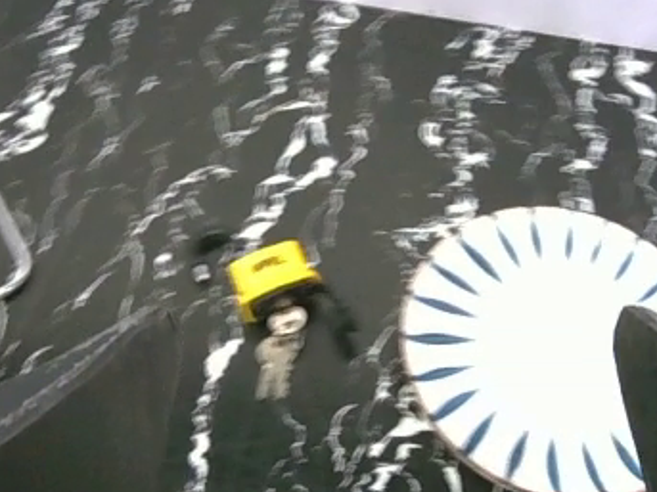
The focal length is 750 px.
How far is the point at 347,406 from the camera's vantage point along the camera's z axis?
455 millimetres

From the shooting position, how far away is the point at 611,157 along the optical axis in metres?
0.558

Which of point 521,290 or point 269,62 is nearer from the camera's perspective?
point 521,290

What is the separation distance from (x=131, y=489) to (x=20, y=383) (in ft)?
0.092

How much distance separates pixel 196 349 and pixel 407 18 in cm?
34.6

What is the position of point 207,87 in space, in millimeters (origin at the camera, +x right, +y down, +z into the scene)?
(-94, -126, 601)

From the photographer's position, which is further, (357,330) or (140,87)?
(140,87)

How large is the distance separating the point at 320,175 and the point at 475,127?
0.129m

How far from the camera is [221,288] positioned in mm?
502

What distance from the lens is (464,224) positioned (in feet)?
1.724

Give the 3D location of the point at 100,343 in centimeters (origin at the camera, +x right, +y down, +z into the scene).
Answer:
(-3.7, 1.6, 12.9)

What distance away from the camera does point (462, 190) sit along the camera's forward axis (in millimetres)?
543

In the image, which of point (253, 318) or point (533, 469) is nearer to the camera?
point (533, 469)

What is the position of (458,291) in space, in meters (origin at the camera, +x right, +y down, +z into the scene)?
(0.085, 0.030, 0.486)

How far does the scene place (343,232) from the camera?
0.524m

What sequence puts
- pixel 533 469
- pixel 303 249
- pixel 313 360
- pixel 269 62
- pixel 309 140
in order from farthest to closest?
pixel 269 62 > pixel 309 140 > pixel 303 249 > pixel 313 360 > pixel 533 469

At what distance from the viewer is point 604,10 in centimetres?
60.2

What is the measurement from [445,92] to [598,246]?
18.0 cm

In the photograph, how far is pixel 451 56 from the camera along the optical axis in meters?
0.620

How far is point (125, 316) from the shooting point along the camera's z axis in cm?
49.1

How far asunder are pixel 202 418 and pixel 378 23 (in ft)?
1.202

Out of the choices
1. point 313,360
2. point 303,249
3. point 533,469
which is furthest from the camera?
point 303,249

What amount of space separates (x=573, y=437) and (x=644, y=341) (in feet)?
1.081
